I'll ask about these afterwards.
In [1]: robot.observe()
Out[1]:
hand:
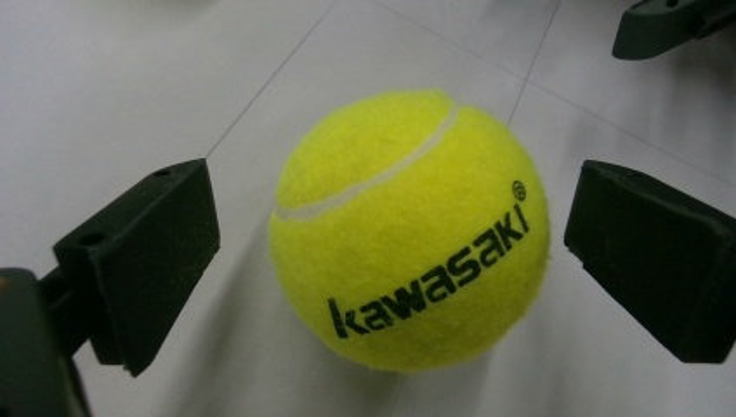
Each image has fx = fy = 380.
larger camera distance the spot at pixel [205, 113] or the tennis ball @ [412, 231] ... the spot at pixel [205, 113]
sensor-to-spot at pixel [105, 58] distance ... 14 centimetres
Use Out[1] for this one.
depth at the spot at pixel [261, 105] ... 14 centimetres
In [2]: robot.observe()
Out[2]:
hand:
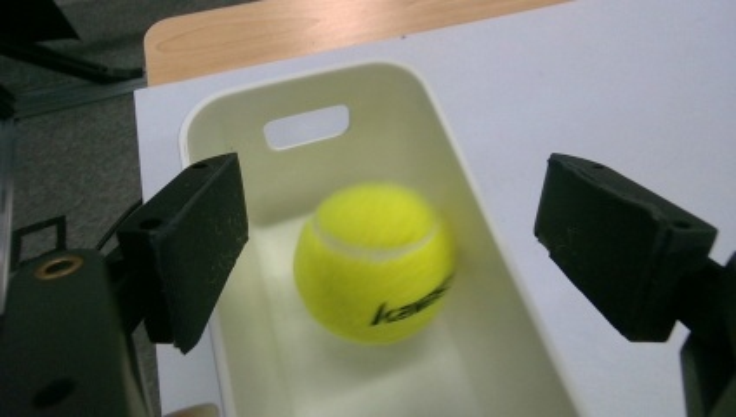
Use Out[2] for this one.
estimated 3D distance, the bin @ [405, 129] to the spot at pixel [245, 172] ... 8 centimetres
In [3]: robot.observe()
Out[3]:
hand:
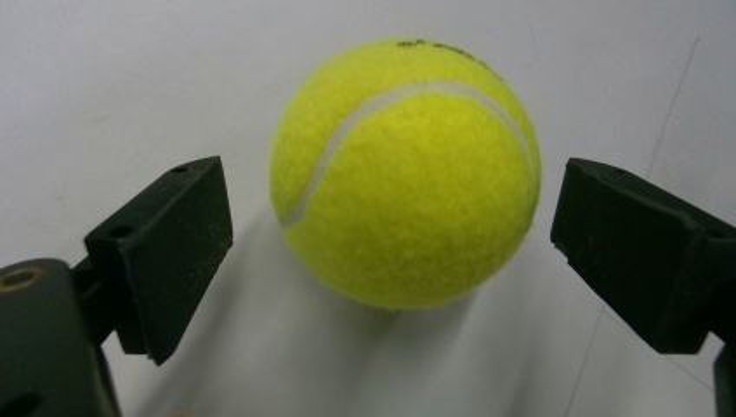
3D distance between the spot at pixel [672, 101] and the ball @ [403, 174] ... 20 centimetres
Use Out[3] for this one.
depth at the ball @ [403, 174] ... 7 centimetres
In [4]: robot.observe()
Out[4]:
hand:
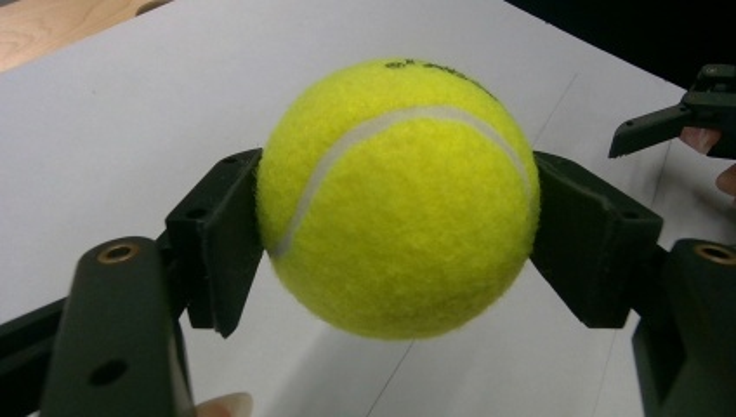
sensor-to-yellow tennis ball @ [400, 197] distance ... 6 centimetres
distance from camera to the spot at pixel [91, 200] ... 20 centimetres
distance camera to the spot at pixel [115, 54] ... 26 centimetres
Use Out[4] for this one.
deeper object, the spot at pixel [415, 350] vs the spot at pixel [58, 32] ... the spot at pixel [58, 32]
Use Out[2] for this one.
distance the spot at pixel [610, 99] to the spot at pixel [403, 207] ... 21 centimetres
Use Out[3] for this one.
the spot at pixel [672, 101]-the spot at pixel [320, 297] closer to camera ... the spot at pixel [320, 297]
